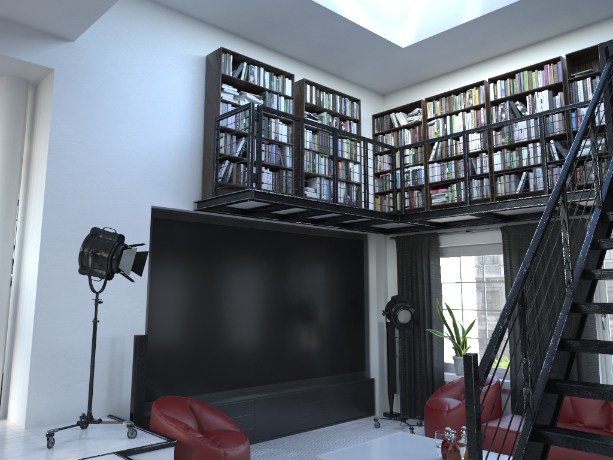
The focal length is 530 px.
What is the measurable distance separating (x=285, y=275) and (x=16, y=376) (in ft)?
9.69

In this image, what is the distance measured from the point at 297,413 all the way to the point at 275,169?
112 inches

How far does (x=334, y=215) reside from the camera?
626 centimetres

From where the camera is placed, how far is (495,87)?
6.31 metres

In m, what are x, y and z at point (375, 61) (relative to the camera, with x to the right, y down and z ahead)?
(0.89, -1.88, 6.79)

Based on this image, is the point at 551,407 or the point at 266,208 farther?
the point at 266,208

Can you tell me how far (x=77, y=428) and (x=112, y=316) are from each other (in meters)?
0.95

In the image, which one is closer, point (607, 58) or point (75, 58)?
point (607, 58)

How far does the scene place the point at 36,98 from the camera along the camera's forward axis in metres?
4.96

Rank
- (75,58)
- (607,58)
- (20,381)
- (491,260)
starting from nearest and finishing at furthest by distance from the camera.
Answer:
(607,58) → (20,381) → (75,58) → (491,260)

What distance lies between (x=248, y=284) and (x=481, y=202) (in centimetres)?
299

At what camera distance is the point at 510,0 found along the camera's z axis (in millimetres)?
5449

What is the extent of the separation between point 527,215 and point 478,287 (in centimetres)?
113

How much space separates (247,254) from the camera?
6006 mm

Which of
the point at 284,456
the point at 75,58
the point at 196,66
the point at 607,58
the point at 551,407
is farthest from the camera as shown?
the point at 196,66

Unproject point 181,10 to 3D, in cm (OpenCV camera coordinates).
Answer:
(-132, -209, 558)

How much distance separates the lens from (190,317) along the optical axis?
17.8 feet

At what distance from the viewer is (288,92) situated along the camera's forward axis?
20.4ft

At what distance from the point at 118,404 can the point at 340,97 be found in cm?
435

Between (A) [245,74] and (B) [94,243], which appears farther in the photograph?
(A) [245,74]

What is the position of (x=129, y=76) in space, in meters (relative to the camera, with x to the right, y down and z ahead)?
(-1.72, -1.28, 5.13)

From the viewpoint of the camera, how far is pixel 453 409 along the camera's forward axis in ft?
18.0

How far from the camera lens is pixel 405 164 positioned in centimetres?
635
